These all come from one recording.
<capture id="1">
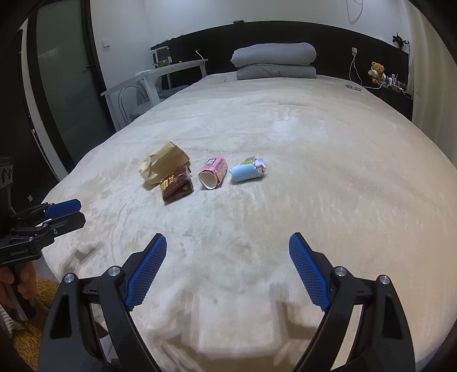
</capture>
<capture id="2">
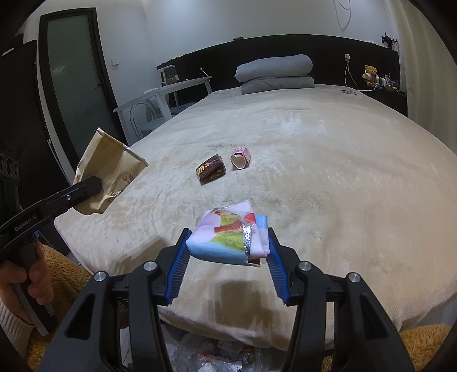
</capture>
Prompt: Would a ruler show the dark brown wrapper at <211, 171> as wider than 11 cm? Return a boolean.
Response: False

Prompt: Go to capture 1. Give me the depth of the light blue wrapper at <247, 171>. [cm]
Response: Roughly 24.3 cm

